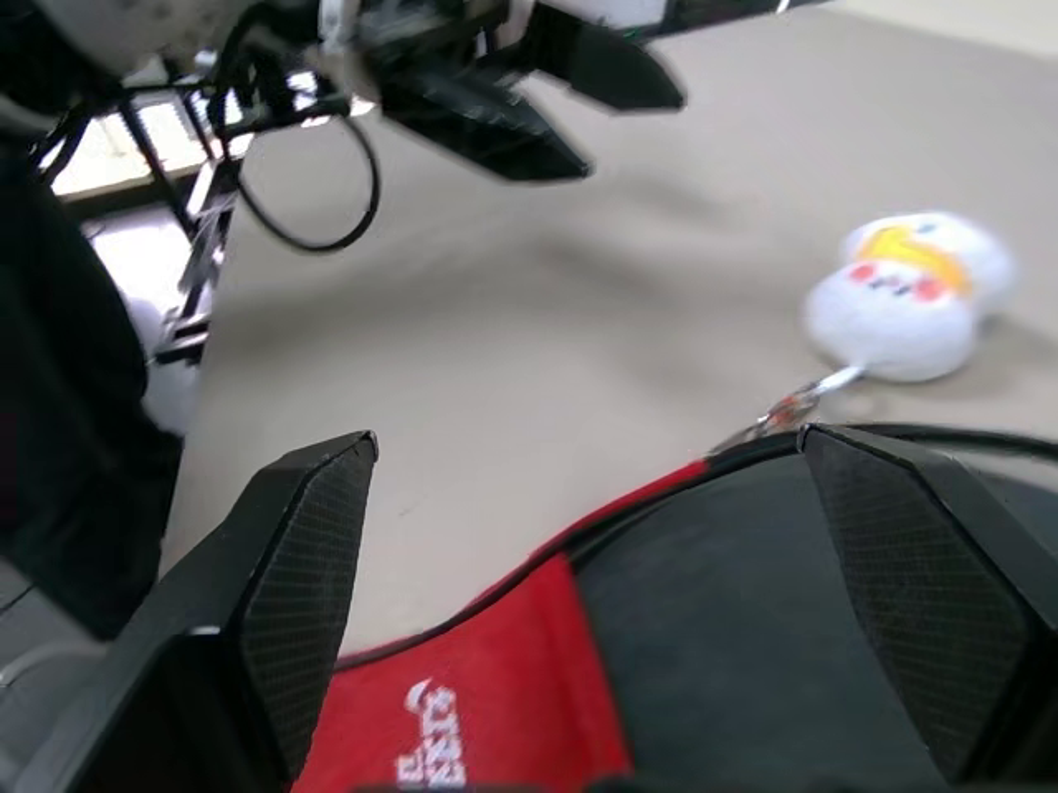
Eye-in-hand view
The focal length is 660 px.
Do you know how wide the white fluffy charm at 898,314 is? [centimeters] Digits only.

5.5

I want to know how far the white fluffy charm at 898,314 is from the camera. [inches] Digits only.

8.8

